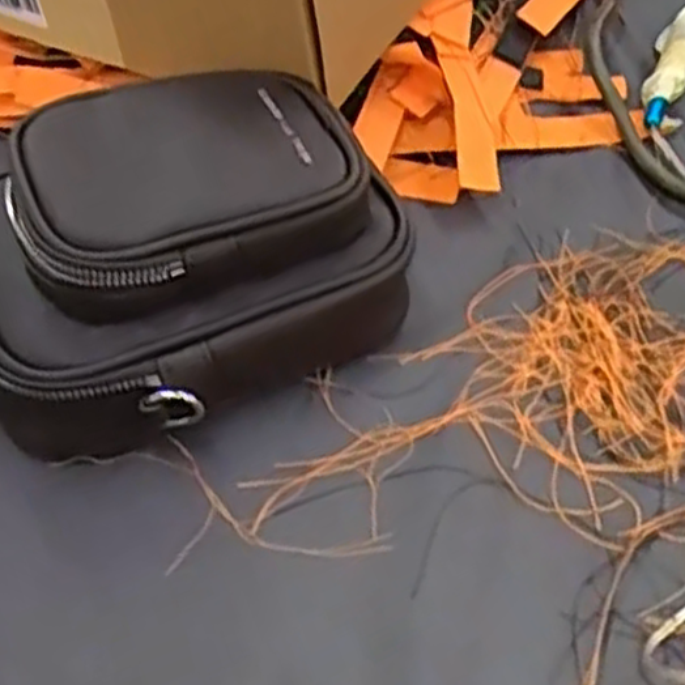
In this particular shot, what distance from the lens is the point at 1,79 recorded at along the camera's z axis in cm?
49.1

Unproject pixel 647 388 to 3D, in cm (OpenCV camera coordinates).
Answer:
(12.3, 1.8, 40.0)

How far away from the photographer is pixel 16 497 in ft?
1.22

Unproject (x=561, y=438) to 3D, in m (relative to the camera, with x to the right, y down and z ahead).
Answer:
(0.085, 0.037, 0.386)

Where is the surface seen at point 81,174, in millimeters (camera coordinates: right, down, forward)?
(-100, -64, 367)

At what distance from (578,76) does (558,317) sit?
176mm

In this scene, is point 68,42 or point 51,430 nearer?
point 51,430

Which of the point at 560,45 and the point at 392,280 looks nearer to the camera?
the point at 392,280

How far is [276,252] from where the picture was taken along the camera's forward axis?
36.4cm

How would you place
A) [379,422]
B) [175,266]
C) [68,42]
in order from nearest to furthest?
[175,266] < [379,422] < [68,42]

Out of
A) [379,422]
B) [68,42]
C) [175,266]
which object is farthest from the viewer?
[68,42]

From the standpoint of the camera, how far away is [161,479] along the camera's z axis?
378 mm

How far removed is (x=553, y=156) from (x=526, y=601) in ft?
0.79

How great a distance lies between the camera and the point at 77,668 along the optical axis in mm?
331

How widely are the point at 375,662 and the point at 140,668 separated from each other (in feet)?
0.25

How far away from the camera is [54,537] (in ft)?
1.19

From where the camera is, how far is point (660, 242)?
451mm

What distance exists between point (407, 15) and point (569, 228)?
5.14 inches

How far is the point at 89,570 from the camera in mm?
355

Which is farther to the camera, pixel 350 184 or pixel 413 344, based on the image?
pixel 413 344

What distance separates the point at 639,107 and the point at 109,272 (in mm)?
298

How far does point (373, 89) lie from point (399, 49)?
0.02 meters

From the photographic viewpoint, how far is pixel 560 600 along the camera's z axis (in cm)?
34.5
